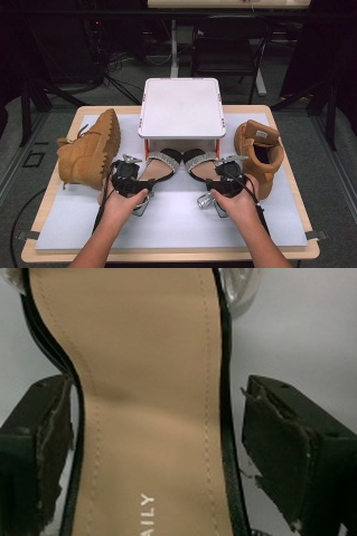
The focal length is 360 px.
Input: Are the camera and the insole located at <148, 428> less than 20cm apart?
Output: yes
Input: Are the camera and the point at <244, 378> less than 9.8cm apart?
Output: no
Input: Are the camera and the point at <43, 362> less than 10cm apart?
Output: no
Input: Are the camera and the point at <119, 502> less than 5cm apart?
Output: no
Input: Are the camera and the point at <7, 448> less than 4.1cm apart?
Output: no
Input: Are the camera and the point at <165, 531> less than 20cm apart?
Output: yes
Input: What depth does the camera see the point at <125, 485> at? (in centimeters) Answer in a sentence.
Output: Its depth is about 10.0cm.
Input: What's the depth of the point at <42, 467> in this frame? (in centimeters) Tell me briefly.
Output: About 6.9cm.
